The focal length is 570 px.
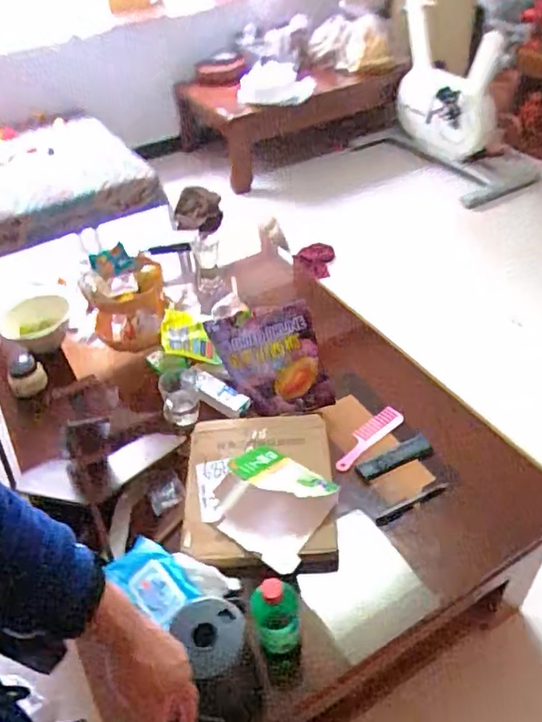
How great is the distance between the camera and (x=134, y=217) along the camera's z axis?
2386 mm

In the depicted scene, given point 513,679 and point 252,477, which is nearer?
point 252,477

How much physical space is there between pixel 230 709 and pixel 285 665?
13.8cm

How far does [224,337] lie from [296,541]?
0.53 metres

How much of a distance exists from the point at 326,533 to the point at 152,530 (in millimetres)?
371

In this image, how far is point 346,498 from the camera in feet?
3.90

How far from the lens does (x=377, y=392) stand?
1520 millimetres

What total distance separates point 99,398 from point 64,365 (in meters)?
0.13

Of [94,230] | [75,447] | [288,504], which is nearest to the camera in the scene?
[288,504]

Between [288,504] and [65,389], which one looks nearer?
[288,504]

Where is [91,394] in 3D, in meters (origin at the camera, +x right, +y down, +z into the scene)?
(-0.504, 0.094, 1.616)

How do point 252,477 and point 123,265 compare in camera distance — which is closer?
point 252,477

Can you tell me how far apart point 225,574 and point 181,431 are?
360 mm

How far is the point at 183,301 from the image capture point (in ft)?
5.84

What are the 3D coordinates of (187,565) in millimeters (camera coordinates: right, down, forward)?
(-149, 366, 1030)

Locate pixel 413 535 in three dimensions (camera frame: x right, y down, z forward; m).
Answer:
(0.272, 0.336, 1.102)

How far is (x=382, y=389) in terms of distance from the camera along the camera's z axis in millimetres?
1525

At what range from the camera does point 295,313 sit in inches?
49.61

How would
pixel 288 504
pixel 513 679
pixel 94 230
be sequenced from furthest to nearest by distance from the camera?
pixel 94 230 > pixel 513 679 > pixel 288 504

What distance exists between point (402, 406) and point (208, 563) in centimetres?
64.5

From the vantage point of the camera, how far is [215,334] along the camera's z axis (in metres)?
1.38

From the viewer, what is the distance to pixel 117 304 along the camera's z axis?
4.892ft

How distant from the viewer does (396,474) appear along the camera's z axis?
1.20m
